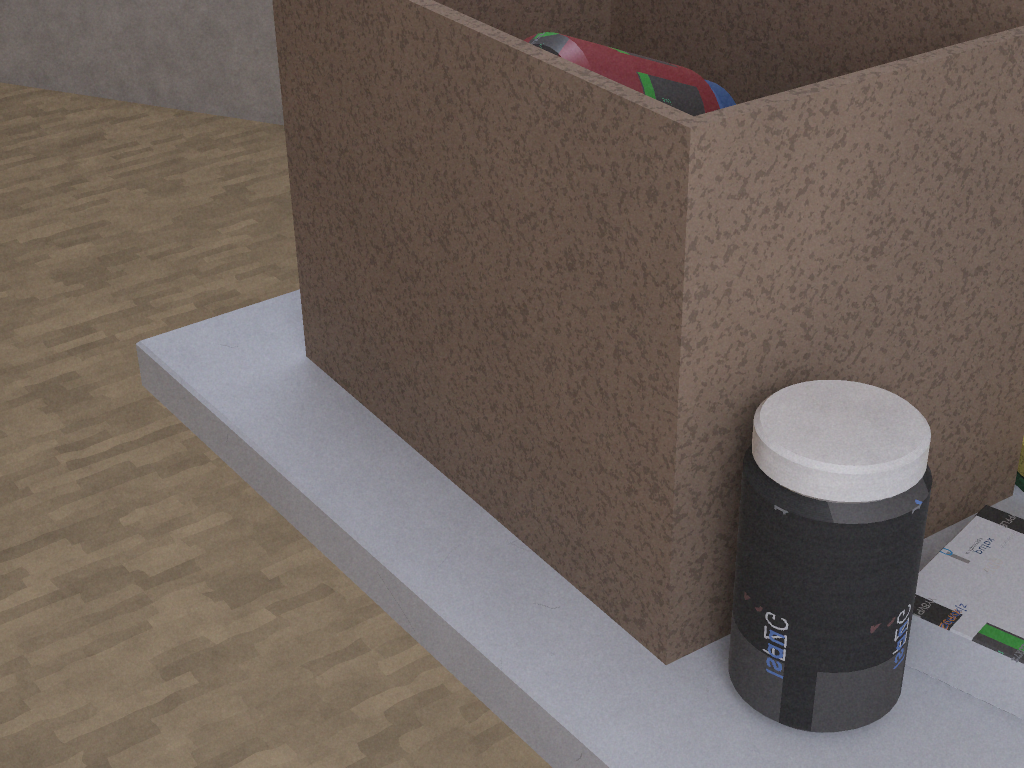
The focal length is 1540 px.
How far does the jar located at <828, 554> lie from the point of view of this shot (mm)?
515 millimetres
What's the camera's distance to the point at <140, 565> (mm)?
2174 millimetres
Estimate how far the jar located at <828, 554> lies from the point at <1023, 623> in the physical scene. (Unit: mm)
108 millimetres
